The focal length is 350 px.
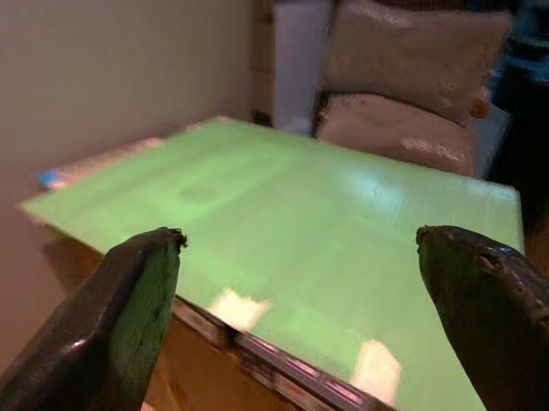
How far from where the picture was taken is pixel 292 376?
28.3 cm

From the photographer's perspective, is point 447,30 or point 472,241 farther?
point 447,30

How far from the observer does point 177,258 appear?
4.04 inches

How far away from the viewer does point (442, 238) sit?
90 millimetres

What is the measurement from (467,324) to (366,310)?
0.933ft

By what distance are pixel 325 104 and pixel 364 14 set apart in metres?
0.248

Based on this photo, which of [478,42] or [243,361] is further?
[478,42]

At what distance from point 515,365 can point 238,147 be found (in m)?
0.687

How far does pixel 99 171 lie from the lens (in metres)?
0.547

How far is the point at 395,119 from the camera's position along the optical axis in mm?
884

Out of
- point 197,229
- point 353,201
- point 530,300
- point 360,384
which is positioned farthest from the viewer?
point 353,201

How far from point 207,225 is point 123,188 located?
158 mm

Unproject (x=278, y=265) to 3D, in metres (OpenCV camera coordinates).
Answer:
(0.004, 0.072, 0.394)

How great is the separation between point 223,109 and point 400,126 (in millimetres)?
444

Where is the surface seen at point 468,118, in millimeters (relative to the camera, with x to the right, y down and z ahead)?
(492, -214, 882)

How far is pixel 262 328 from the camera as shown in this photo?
12.65 inches

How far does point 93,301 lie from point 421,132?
91.3cm

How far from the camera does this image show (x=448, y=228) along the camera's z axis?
9.2 centimetres

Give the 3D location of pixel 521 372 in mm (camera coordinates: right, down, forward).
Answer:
(45, 31, 64)

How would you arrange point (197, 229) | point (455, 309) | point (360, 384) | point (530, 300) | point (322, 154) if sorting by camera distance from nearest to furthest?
point (530, 300) < point (455, 309) < point (360, 384) < point (197, 229) < point (322, 154)

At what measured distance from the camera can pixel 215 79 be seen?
818 mm

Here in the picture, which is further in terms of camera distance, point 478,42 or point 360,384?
point 478,42

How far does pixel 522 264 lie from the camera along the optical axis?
0.230ft
